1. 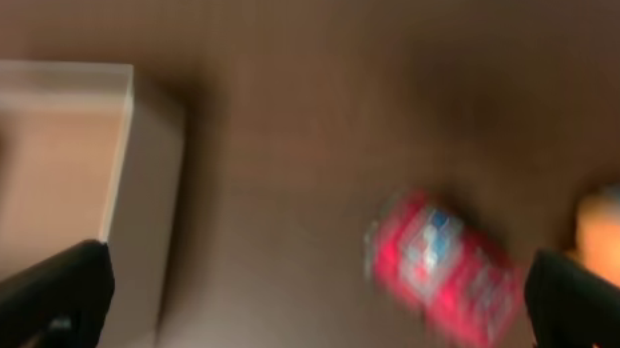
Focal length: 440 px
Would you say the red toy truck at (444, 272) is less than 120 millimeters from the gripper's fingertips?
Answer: No.
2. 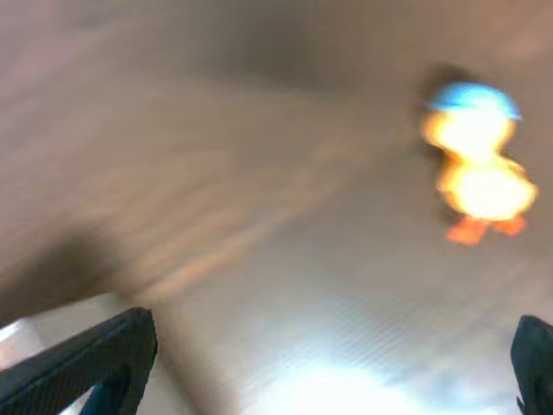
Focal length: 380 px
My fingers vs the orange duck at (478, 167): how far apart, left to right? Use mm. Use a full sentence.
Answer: Taken left-right from the claw, the orange duck at (478, 167) is located 113 millimeters right.
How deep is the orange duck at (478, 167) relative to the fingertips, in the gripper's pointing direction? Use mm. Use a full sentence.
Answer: The remaining forward travel before the fingers are even with the orange duck at (478, 167) is 199 millimeters.
